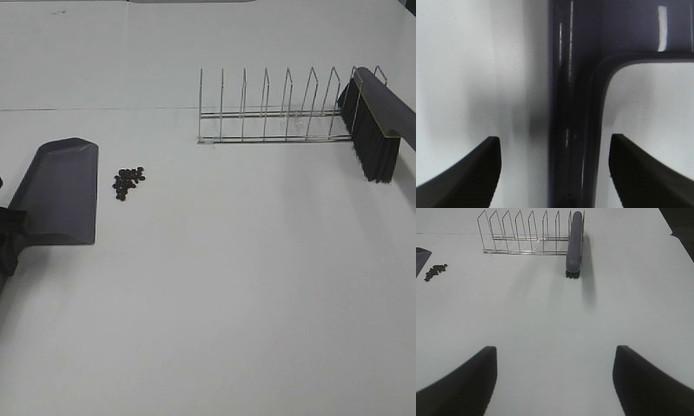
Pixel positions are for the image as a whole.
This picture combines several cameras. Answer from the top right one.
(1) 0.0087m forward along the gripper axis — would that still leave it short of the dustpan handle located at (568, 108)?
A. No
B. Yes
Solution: B. Yes
